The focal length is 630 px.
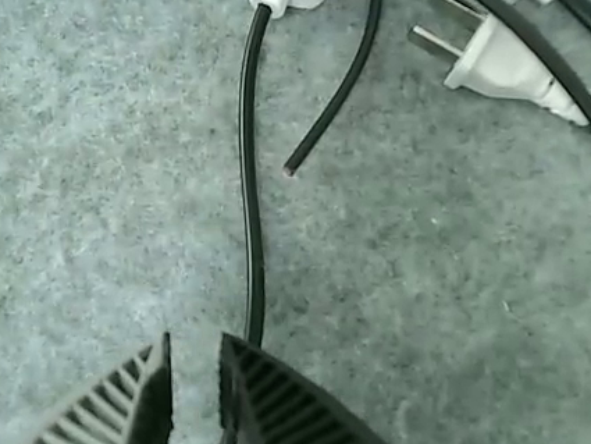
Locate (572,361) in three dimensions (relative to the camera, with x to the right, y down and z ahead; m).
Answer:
(0.064, 0.033, 0.155)

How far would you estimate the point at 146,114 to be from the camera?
6.75 inches

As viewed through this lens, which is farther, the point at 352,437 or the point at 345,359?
the point at 345,359

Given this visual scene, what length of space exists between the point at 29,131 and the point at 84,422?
103 mm

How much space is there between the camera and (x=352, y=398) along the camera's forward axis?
15.3cm

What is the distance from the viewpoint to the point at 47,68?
176mm

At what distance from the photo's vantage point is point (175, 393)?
6.04 inches

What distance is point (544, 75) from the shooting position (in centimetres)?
16.5

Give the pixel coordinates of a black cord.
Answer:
(251, 195)

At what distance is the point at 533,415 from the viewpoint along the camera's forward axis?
0.500 ft

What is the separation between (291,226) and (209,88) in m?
0.045

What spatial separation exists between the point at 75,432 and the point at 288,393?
3.6 cm

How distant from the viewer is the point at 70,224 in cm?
16.4

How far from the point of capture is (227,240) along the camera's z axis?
0.532 feet

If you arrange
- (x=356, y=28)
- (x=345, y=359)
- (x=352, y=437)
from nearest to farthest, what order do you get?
(x=352, y=437) → (x=345, y=359) → (x=356, y=28)

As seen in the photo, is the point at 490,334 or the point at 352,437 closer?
the point at 352,437

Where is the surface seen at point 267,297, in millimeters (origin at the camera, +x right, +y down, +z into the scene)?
(-7, 19, 159)
